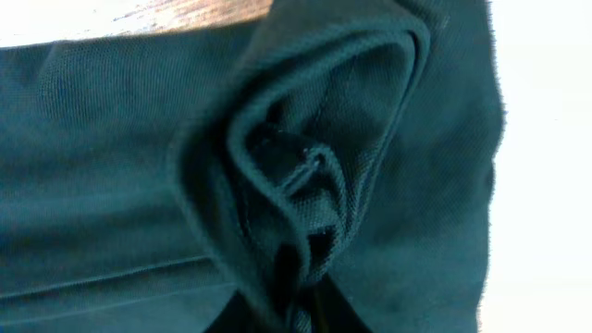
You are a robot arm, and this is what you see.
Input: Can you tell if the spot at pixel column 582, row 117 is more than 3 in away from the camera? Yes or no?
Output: Yes.
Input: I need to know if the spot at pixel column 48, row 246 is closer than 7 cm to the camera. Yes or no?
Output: No.
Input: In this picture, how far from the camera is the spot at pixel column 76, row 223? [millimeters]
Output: Roughly 129 mm.
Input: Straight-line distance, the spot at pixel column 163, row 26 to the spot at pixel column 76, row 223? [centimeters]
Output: Roughly 9.1 cm.
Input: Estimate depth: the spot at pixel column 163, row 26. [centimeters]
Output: Roughly 11.1 cm.
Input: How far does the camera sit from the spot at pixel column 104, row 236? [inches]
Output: Roughly 5.2 in.
